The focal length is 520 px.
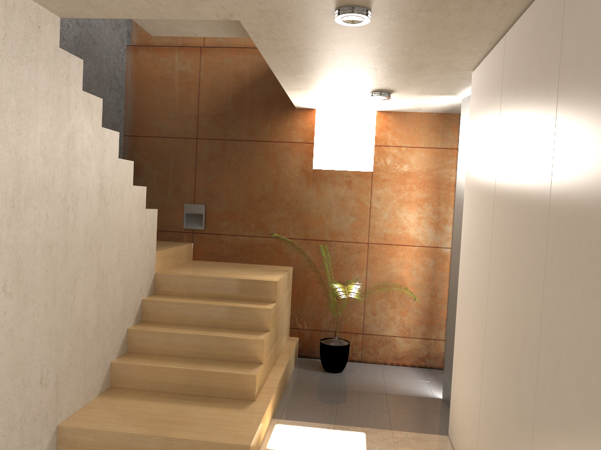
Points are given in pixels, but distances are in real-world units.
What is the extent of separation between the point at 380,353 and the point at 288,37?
337 cm

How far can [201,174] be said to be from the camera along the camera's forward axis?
17.6 feet

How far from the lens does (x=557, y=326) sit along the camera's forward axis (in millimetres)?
1796

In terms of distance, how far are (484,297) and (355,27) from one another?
161 centimetres

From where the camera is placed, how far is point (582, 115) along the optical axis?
1.69m

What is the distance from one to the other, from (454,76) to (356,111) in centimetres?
163

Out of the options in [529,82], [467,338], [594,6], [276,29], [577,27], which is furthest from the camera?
[467,338]

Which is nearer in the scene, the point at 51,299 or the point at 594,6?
the point at 594,6

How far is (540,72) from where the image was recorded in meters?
2.11

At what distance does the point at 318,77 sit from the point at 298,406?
2.53 m

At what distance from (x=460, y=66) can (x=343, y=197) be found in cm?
205

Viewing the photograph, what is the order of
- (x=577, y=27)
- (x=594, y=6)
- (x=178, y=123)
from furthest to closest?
(x=178, y=123)
(x=577, y=27)
(x=594, y=6)

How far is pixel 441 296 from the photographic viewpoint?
5131 millimetres

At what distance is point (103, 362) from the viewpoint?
3567 mm

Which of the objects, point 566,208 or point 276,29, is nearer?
point 566,208

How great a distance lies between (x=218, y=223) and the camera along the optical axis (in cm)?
536

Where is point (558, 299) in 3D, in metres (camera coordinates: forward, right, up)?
(1.80, 0.89, -0.26)

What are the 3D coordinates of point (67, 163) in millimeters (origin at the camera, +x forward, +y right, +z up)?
(2993, -1342, 353)

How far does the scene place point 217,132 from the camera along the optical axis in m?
5.32

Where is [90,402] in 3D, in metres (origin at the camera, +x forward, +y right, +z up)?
(3.40, -1.37, -1.16)

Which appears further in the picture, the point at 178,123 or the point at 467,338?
the point at 178,123

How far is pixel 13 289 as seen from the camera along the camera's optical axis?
2587 mm

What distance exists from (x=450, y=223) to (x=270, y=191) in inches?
71.2
